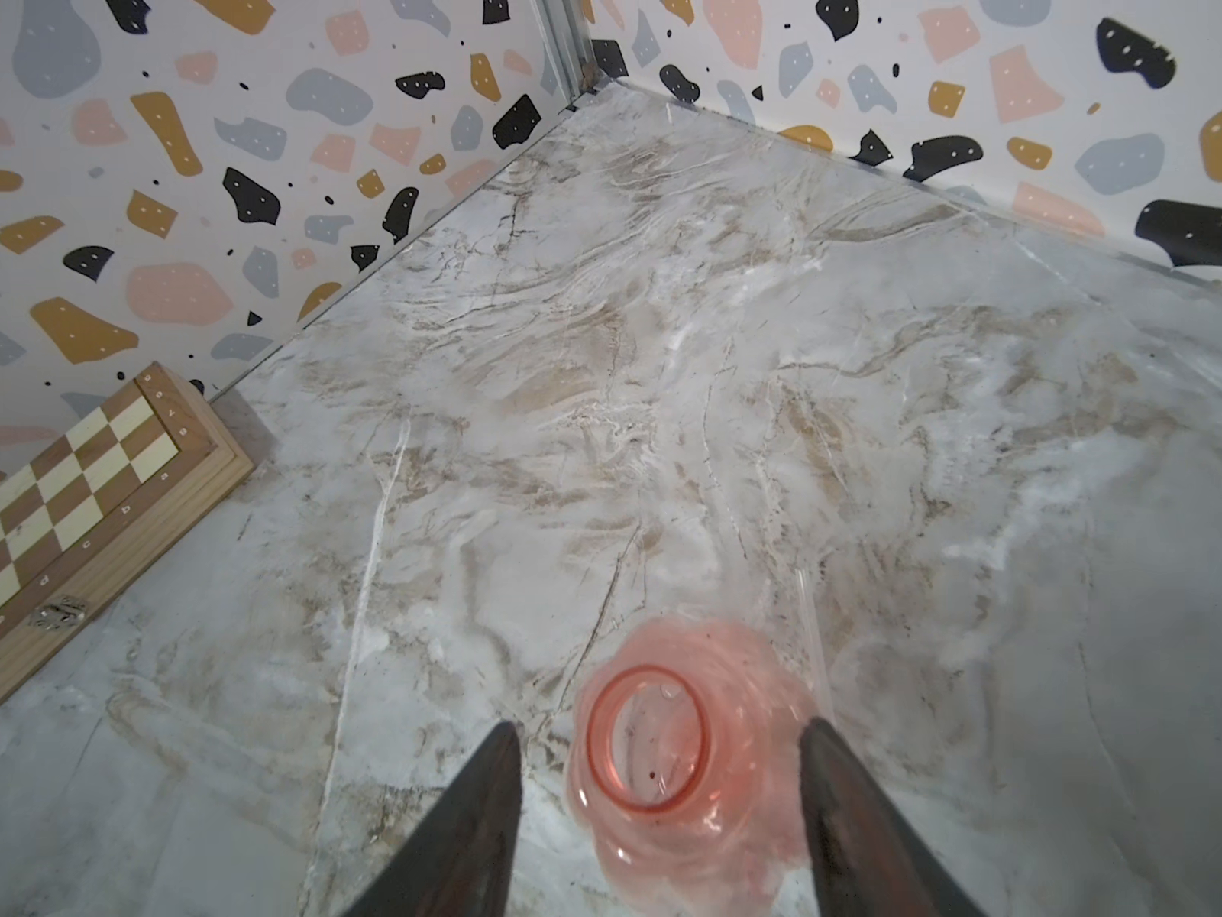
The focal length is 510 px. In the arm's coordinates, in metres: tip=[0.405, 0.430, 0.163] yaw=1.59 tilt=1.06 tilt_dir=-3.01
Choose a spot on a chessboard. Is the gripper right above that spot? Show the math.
Chessboard: pixel (58, 515)
Where the gripper would land: (732, 787)
Gap right in the image ≈ -0.405 m
Gap up in the image ≈ 0.134 m
Image right, in the arm's axes = (cos(yaw), sin(yaw)) = (cos(1.59), sin(1.59)) = (-0.019, 1.000)
Image up, in the arm's axes = (-sin(yaw), cos(yaw)) = (-1.000, -0.019)
Move = gap right * image right + gap up * image up = -0.405 * (-0.019, 1.000) + 0.134 * (-1.000, -0.019) = (-0.126, -0.408) m
Target = tip + move = (0.405, 0.430) + (-0.126, -0.408) = (0.279, 0.022) m
Length of the move = sqrt((-0.126)^2 + (-0.408)^2) = 0.427 m
Lined up (within 0.02 m)? 0.427 >= 0.02, so no
